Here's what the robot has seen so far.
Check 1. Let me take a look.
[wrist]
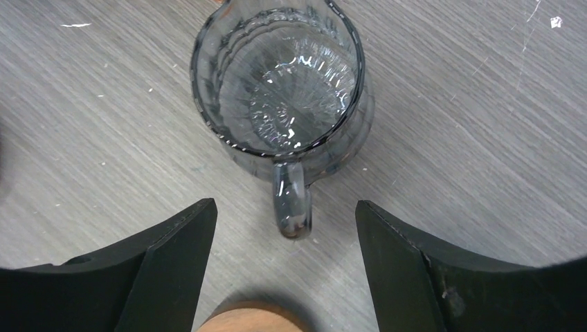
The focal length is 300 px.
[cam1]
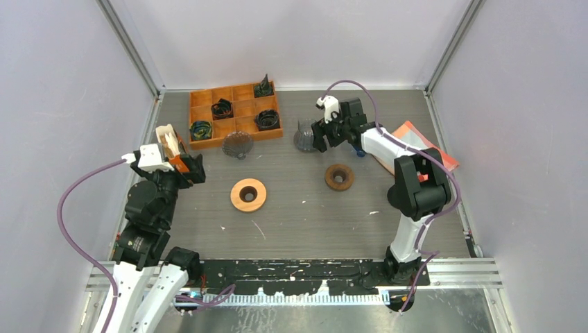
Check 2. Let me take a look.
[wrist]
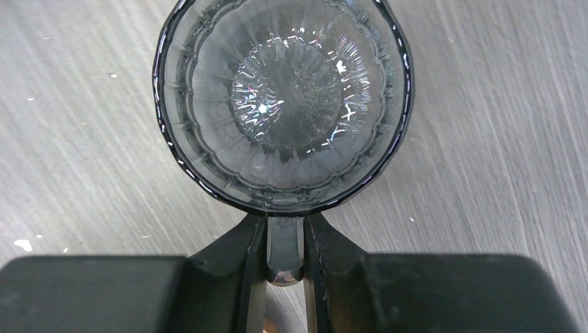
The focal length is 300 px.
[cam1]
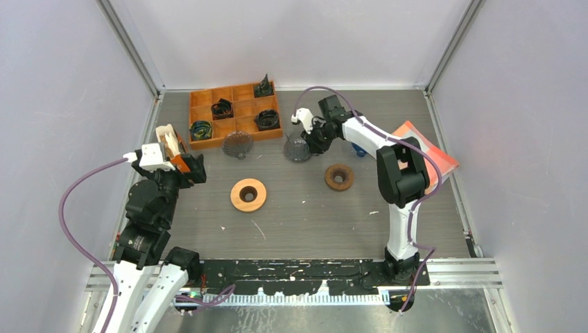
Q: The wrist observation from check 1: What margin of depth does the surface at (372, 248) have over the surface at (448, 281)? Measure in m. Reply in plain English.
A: I'd say 0.058 metres.
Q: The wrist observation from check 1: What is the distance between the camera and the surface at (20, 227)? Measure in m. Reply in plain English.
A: Depth: 0.247 metres.
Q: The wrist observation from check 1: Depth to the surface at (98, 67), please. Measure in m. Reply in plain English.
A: Roughly 0.238 metres.
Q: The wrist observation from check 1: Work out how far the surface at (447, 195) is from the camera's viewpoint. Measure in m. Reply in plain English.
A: Close to 0.213 metres.
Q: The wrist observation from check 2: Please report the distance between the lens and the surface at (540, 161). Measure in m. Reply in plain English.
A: The depth is 0.189 metres.
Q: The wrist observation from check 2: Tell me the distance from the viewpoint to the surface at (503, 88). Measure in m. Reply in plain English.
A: Close to 0.178 metres.
